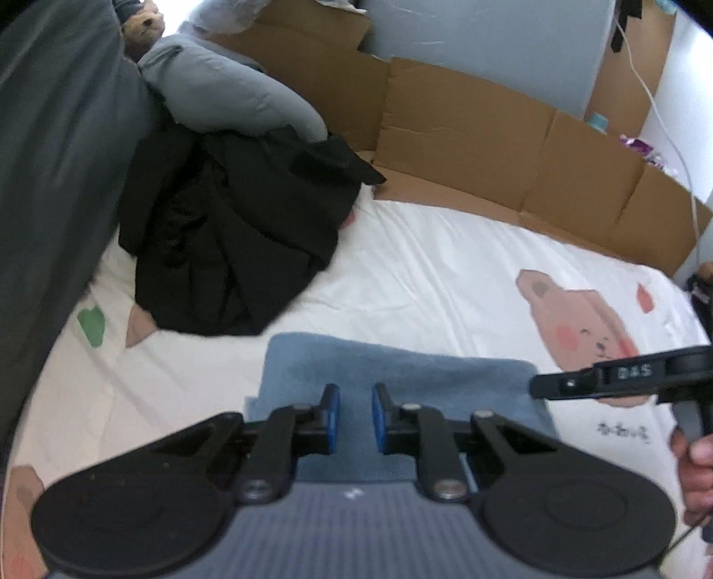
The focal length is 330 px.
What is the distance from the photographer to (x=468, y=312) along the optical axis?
333 mm

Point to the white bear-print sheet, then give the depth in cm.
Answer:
(423, 276), 35.0 cm

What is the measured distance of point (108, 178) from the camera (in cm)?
24.4

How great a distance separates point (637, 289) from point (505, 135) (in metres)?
0.364

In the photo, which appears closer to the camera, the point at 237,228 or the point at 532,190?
the point at 237,228

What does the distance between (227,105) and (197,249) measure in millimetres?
163

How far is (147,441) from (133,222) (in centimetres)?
20.7

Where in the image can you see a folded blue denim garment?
(401, 369)

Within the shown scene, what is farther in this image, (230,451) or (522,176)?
(522,176)

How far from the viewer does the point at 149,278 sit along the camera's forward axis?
272 millimetres

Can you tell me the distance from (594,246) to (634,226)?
0.105 metres

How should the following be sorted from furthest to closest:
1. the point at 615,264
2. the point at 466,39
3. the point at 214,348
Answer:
1. the point at 615,264
2. the point at 466,39
3. the point at 214,348

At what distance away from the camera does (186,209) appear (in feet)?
0.917

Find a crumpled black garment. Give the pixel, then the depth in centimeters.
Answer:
(231, 236), 27.8 centimeters

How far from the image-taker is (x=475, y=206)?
0.529 meters

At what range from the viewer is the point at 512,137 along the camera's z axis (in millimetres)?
460

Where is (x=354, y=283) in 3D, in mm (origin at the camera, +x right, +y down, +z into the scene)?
(-2, -30, 321)

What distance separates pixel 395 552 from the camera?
0.041 metres

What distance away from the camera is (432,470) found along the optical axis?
0.206 feet

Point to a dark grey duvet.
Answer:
[44, 178]

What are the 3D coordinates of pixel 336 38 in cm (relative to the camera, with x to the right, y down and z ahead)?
(-3.2, -44.2, 39.2)
